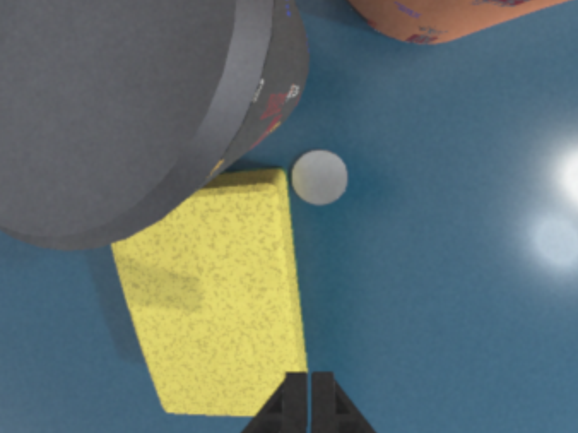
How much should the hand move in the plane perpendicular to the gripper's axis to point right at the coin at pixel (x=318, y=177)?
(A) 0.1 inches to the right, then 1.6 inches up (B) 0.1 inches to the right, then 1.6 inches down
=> (A)
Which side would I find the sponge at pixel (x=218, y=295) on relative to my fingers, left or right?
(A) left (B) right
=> (A)
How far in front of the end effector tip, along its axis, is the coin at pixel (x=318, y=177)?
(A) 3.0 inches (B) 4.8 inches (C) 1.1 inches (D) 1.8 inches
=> (A)
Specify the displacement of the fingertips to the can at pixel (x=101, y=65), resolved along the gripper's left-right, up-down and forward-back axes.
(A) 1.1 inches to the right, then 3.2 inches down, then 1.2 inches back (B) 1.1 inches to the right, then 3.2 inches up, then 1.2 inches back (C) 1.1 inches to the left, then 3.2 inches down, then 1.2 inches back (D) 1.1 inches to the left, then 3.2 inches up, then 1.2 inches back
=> (D)
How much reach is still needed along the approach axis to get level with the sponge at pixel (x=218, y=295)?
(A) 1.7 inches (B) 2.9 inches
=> (A)
